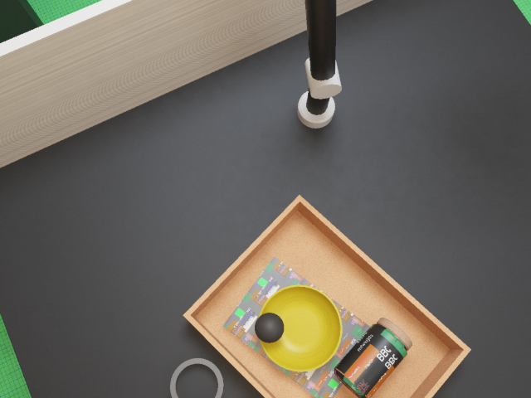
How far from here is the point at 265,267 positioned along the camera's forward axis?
1039 millimetres

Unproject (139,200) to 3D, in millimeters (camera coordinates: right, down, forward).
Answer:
(-249, 2, 1075)

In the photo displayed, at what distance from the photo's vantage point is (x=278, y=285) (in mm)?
1018

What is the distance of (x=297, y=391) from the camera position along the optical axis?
0.982 metres

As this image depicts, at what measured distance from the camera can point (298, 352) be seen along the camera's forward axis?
979 mm

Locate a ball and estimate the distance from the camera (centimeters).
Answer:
[269,327], 92.6 centimeters

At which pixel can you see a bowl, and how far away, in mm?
[304,328], 988 mm

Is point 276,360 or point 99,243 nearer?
point 276,360

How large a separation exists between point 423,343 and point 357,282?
163mm

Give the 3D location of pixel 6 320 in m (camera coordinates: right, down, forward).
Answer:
(-0.485, 0.228, 1.016)

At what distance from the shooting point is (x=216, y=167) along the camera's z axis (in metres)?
1.093

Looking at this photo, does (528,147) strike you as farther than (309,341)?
Yes

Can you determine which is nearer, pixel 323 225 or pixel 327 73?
pixel 327 73

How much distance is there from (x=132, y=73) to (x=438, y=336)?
743 mm

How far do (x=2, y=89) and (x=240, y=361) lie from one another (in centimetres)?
61.7

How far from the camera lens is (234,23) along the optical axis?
3.336ft

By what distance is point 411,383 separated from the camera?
98.6cm

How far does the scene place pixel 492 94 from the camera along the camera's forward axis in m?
1.134

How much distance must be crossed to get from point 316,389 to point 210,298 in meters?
0.250
